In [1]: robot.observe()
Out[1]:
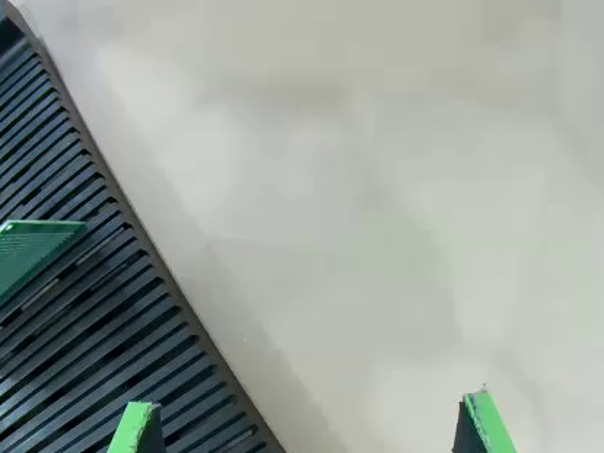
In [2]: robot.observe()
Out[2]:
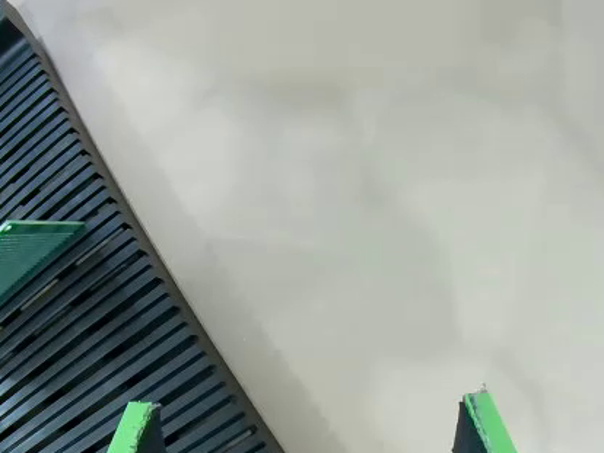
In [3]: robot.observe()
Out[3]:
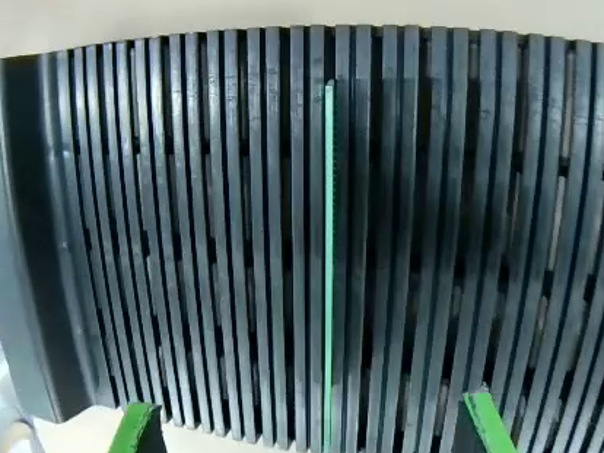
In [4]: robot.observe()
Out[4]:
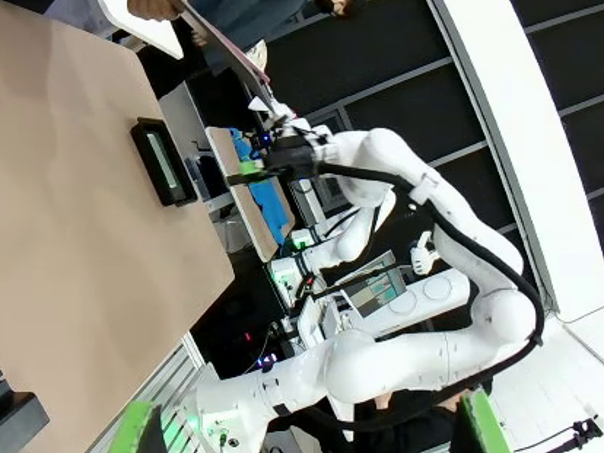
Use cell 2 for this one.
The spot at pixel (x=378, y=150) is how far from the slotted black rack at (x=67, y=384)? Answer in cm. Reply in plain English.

The distance of the slotted black rack at (x=67, y=384) from the spot at pixel (x=378, y=150) is about 19.0 centimetres.

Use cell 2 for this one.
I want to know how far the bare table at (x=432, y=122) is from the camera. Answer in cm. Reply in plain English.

The z-distance from the camera to the bare table at (x=432, y=122) is 25.6 centimetres.

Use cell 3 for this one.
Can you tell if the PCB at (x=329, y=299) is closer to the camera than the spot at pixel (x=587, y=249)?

nope

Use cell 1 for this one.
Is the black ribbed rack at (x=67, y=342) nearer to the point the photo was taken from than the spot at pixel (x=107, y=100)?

yep

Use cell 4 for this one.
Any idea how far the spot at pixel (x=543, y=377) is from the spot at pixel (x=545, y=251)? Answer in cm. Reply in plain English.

The straight-line distance between the spot at pixel (x=543, y=377) and the spot at pixel (x=545, y=251) is 120.6 centimetres.

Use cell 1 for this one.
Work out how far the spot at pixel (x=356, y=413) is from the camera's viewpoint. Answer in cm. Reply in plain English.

The spot at pixel (x=356, y=413) appears at a camera distance of 23.4 centimetres.

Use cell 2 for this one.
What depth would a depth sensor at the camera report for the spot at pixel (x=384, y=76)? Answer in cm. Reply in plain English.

Along the camera's viewing axis, the spot at pixel (x=384, y=76) is 26.4 centimetres out.

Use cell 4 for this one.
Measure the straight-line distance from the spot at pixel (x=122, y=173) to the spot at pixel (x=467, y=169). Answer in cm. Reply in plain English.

A string stretched from the spot at pixel (x=122, y=173) to the spot at pixel (x=467, y=169) would measure 445.7 centimetres.

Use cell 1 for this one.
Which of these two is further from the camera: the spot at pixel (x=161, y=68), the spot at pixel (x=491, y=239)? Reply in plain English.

In terms of distance to the camera, between the spot at pixel (x=161, y=68) and the spot at pixel (x=491, y=239) the larger belongs to the spot at pixel (x=161, y=68).

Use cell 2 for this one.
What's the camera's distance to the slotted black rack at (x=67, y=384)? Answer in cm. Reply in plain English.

The slotted black rack at (x=67, y=384) has a depth from the camera of 23.0 centimetres.

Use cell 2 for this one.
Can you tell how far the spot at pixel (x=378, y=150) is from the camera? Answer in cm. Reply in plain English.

Looking through the camera, the spot at pixel (x=378, y=150) is about 25.6 centimetres away.

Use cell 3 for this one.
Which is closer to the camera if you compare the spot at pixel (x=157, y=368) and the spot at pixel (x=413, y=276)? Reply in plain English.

Weighing the spot at pixel (x=157, y=368) against the spot at pixel (x=413, y=276) for camera distance, the nearer is the spot at pixel (x=413, y=276).

